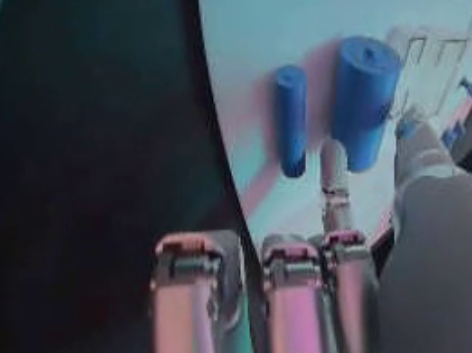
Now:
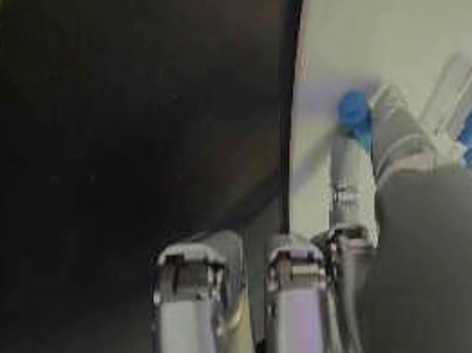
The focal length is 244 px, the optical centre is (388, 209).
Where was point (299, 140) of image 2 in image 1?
[237, 143]
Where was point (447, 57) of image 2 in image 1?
[386, 34]
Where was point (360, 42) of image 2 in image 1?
[277, 35]
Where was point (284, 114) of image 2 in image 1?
[218, 121]
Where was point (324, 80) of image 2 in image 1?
[248, 79]
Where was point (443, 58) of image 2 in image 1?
[383, 37]
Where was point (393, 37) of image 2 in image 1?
[313, 23]
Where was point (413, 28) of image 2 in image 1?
[335, 10]
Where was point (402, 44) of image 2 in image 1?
[326, 28]
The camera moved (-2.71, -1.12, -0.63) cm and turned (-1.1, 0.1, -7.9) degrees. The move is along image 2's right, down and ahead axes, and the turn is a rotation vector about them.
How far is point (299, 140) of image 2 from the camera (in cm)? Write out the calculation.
Match in image 1: (237, 143)
Lens distortion: too large to triangulate
Depth ≈ 10.9 cm
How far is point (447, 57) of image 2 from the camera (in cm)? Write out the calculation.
Match in image 1: (386, 34)
Lens distortion: too large to triangulate
Depth ≈ 14.3 cm
